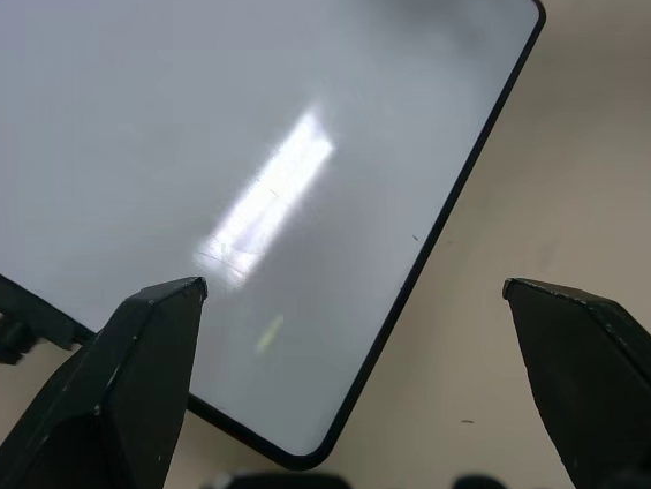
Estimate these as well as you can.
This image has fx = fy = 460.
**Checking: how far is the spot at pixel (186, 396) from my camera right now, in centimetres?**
9.0 cm

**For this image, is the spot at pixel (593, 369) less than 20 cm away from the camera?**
yes

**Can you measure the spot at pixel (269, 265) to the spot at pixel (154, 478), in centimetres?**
7.8 cm

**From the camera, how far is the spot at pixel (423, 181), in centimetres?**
17.2 cm

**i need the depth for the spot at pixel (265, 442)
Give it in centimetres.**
12.6 cm

